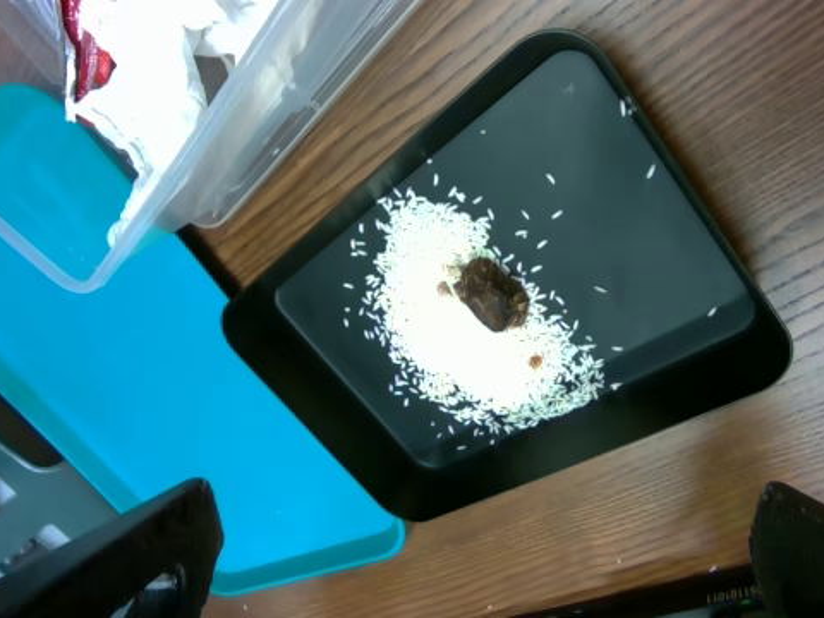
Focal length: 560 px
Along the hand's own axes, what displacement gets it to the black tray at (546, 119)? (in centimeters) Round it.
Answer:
right 3, up 4 and forward 20
